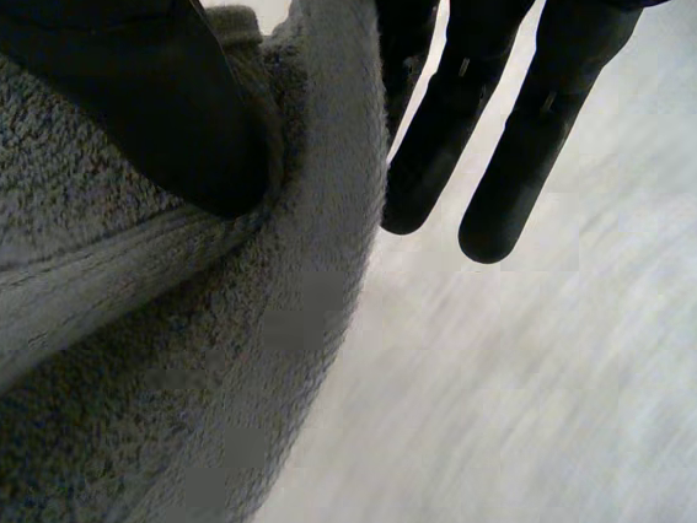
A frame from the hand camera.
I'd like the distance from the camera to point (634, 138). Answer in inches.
29.6 in

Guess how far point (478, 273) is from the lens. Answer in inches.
23.6 in

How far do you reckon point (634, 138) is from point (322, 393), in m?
0.627 m

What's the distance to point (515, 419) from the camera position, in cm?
54.4 cm

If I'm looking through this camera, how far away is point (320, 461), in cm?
48.3 cm

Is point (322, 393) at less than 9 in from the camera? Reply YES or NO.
NO

